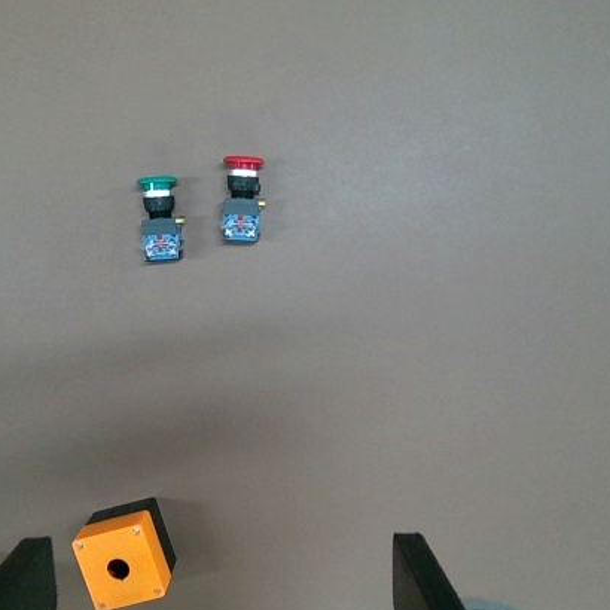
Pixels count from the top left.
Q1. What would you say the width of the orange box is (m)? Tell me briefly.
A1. The breadth of the orange box is about 0.088 m.

